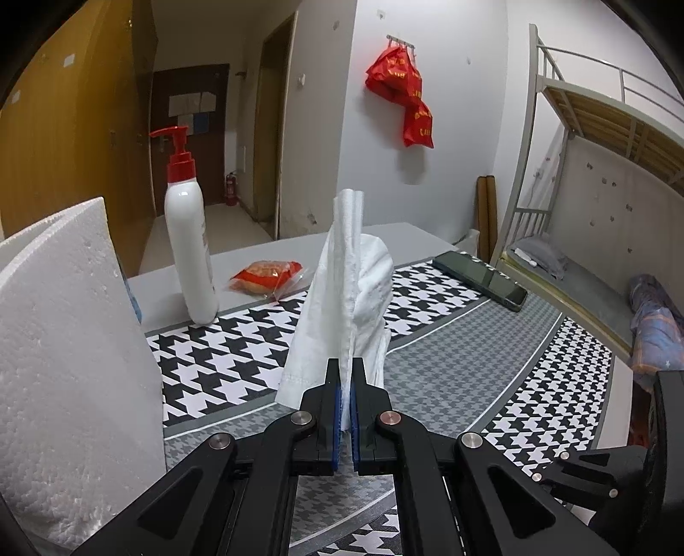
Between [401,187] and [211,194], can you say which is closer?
[401,187]

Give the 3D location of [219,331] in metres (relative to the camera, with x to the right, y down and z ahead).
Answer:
(-0.128, 0.034, 0.247)

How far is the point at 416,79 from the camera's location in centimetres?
97.0

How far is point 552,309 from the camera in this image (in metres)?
0.342

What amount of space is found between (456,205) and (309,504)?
2.135 m

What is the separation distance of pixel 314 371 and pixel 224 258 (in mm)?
314

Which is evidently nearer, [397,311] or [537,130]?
[397,311]

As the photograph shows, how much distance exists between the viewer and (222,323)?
0.844 ft

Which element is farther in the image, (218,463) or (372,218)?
(372,218)

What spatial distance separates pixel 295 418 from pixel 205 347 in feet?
0.632

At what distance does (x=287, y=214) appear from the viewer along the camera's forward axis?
1.888 metres

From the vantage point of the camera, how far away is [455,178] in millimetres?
1689

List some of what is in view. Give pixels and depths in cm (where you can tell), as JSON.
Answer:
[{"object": "red snack packet", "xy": [267, 276], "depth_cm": 29.8}, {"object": "dark phone", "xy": [481, 278], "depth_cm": 37.1}, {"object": "crumpled white tissue", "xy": [346, 295], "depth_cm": 11.0}, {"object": "big white styrofoam block", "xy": [64, 364]}]

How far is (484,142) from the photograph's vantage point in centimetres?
165.6

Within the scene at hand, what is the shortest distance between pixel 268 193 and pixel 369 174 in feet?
5.241

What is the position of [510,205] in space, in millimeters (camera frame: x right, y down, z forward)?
(853, -469, 1092)

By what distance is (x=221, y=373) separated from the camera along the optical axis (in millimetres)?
205

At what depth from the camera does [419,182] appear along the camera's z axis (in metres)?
1.525
